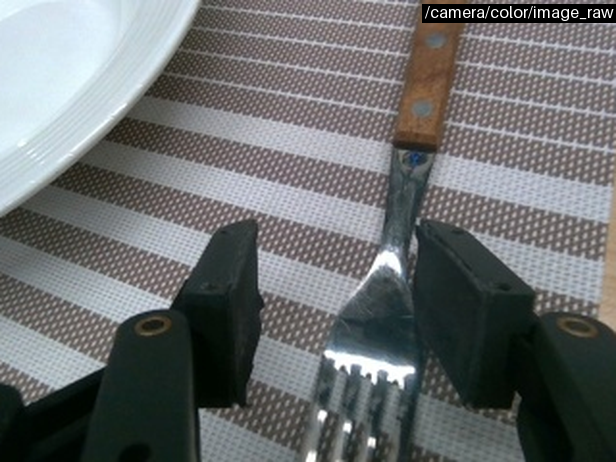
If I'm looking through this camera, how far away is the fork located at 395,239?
10 cm.
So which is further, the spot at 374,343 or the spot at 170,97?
The spot at 170,97.
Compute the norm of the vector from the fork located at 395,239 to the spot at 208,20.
12 cm.
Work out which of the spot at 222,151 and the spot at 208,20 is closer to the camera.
The spot at 222,151.
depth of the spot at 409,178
12 cm.
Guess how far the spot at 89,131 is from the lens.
10 cm.
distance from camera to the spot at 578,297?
10 cm.
